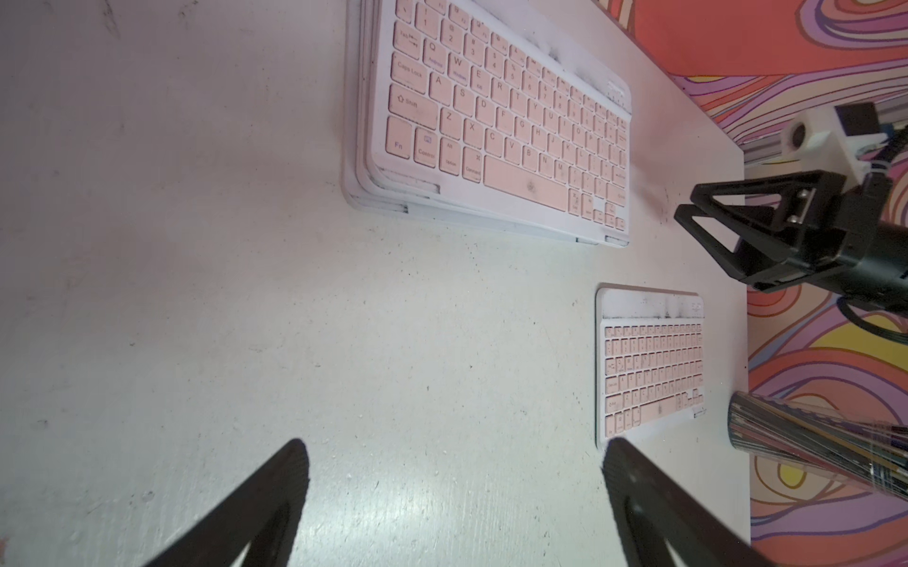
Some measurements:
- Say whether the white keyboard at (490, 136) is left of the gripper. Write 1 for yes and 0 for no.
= 0
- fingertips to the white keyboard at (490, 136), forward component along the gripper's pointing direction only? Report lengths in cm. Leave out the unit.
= 16.1
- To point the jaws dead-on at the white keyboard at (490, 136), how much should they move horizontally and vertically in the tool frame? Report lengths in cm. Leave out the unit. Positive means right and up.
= (2.2, 7.2)
